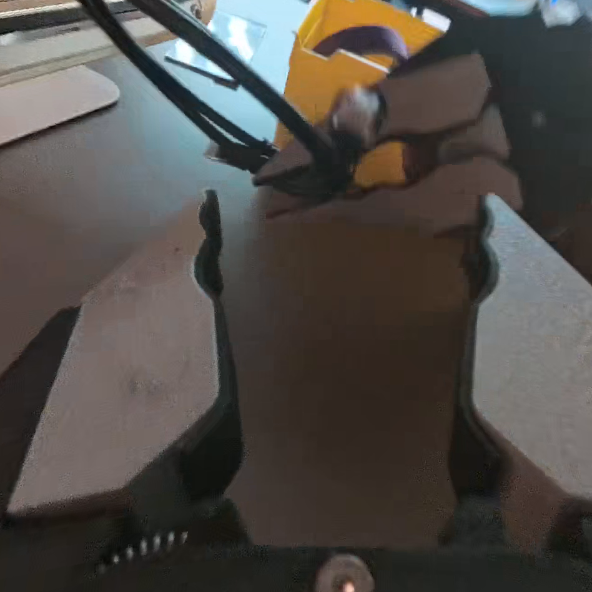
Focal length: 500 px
The distance from the camera to the surface at 464,91 is 18.3 cm.
The real-world distance between the surface at 41,537 and the surface at 409,170 is approximately 18.3 cm.
Comparing the surface at 514,281 with the surface at 551,188, the object at greater depth is the surface at 551,188.
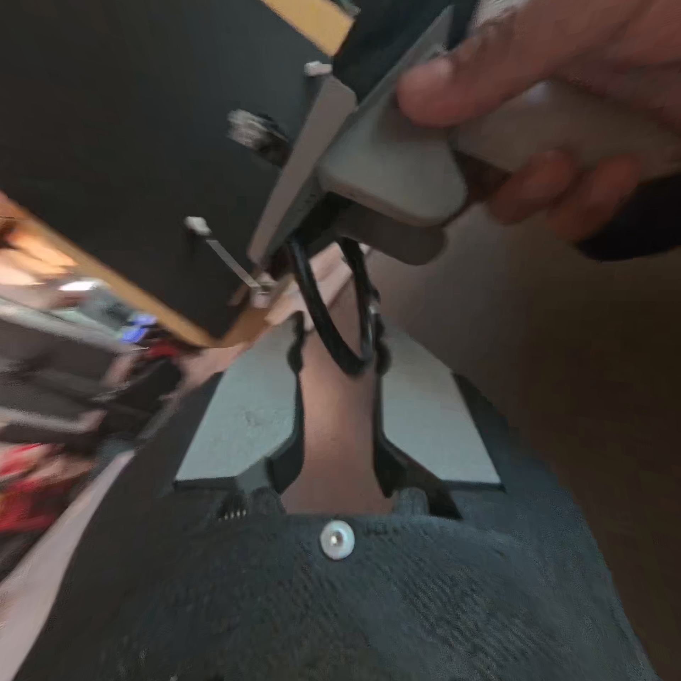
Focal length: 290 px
The distance from the camera to the surface at 660,654 is 9.2 cm.
The real-world distance between the surface at 673,356 and the surface at 114,309 is approximately 203.7 cm.
Comparing the surface at 396,245 with the surface at 114,309, the object at greater depth is the surface at 114,309.
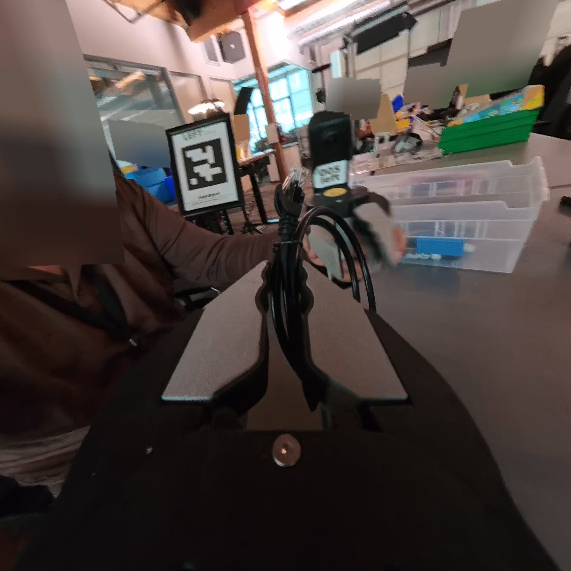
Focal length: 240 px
The distance from the camera to the surface at 357,329 is 8.6 cm.
The real-world distance between the surface at 25,492 and the surface at 506,334 is approximately 75.8 cm.
Comparing the surface at 25,492 with the surface at 412,411, the object at greater depth is the surface at 25,492.
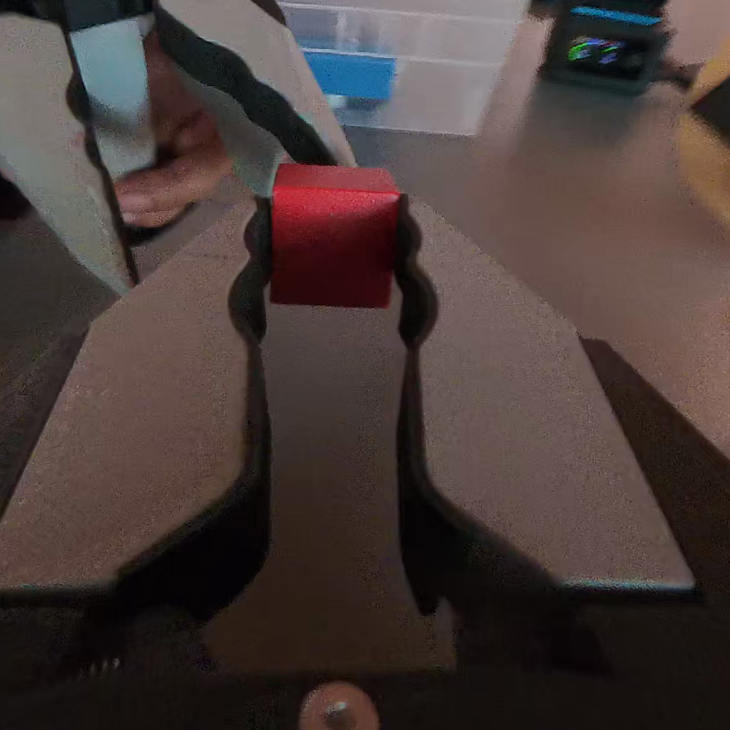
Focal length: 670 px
The distance from the camera to the surface at 257,414 is 8.3 cm.
The real-world distance between the surface at 257,414 and the surface at 709,354 is approximately 28.6 cm.
Comparing the surface at 64,53 with the surface at 279,182, the object at greater depth is the surface at 64,53.
